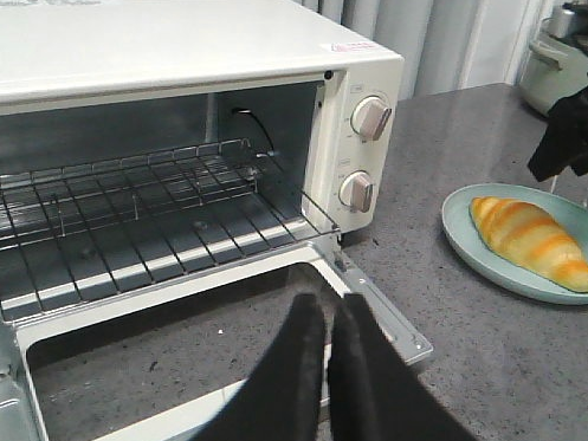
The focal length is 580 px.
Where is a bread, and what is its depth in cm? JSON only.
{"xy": [514, 228], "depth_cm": 60.5}
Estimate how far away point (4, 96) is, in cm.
32.7
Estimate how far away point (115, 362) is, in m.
0.422
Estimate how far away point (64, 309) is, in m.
0.408
